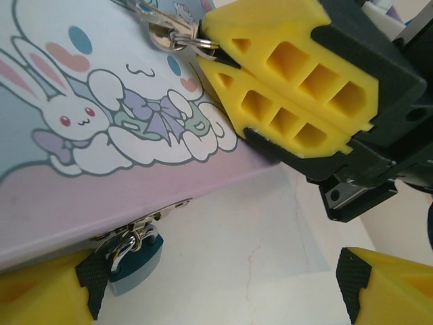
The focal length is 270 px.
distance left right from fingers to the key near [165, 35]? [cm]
1.9 cm to the left.
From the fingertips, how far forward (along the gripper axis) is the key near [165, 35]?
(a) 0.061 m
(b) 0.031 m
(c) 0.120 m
b
